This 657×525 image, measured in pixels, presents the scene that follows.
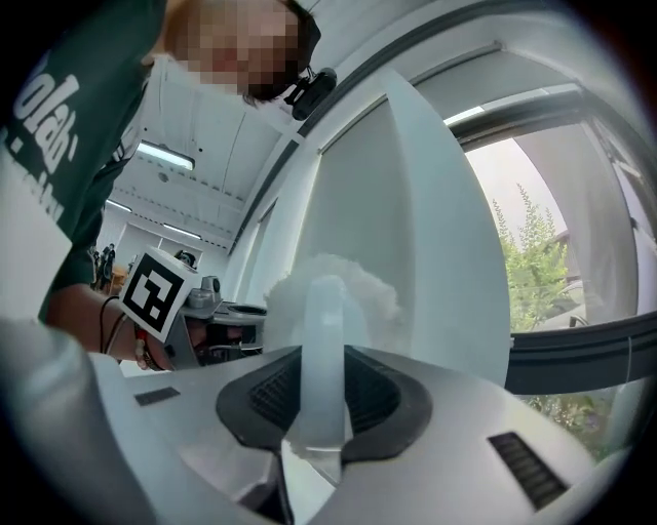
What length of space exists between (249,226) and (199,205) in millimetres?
1381

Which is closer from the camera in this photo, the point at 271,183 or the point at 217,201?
the point at 271,183

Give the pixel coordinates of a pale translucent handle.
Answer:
(322,349)

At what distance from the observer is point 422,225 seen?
0.343 m

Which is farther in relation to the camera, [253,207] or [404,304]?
[253,207]

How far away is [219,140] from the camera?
136.4 centimetres

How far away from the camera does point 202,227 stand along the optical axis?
3.371 metres

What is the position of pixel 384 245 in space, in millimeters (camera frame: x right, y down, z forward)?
(162, -54, 421)

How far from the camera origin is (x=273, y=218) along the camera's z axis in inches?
40.27

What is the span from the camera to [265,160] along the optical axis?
5.505ft

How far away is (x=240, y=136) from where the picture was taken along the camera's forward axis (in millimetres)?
1351

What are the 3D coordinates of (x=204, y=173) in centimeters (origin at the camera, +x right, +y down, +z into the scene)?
(-191.5, -142.8, 185.6)

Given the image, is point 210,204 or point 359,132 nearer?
point 359,132

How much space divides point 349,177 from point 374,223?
375mm

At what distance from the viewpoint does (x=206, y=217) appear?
3105 millimetres

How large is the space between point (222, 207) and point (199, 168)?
1.029 meters

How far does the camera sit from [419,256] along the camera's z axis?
0.329 m

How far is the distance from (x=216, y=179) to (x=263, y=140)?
3.951 ft
